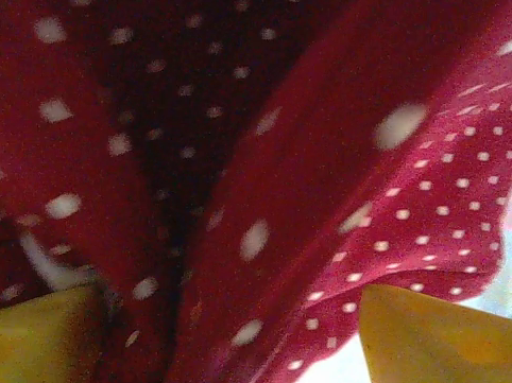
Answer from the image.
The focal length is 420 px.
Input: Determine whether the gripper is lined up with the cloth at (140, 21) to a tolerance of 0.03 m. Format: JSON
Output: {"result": false}
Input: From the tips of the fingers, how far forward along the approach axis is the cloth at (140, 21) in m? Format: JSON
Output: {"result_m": 0.017}
